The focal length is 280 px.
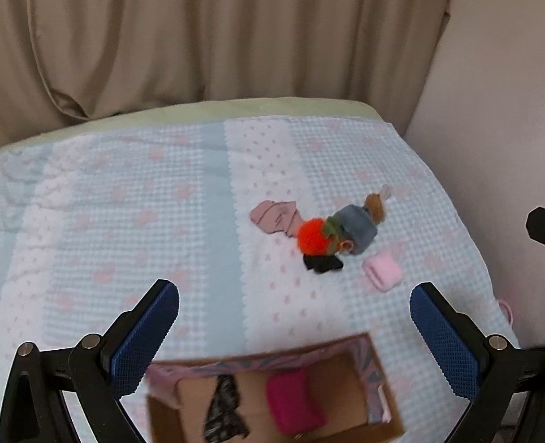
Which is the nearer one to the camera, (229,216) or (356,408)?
(356,408)

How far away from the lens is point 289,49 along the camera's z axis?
717 millimetres

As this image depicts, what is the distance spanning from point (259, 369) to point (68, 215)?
0.59m

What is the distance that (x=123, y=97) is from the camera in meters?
0.71

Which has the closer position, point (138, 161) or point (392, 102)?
point (138, 161)

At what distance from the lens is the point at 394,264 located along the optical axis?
515 mm

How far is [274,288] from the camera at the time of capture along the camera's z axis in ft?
1.62

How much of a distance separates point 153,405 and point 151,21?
847 millimetres

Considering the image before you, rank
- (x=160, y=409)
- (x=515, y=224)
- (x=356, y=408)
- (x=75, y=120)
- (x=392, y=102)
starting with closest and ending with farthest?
1. (x=160, y=409)
2. (x=356, y=408)
3. (x=515, y=224)
4. (x=75, y=120)
5. (x=392, y=102)

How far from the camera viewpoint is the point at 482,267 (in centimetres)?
49.5

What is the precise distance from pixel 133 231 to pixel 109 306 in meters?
0.17

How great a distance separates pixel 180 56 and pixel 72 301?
2.265 ft

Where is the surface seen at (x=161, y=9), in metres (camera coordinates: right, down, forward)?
(-0.316, -0.559, 0.536)

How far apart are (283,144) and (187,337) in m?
0.52

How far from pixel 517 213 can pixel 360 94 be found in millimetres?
692

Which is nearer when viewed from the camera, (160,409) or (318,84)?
(160,409)

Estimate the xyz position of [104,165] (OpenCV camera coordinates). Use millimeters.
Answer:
(-480, -151, 668)

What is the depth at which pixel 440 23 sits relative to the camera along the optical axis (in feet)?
2.24

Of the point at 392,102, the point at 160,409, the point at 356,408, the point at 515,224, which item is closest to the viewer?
the point at 160,409

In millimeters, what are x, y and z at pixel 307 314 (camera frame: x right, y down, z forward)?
(59, 163, 465)

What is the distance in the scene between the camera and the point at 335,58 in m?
0.77

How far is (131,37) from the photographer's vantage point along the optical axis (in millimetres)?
579

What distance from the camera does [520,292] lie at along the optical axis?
1.736 feet
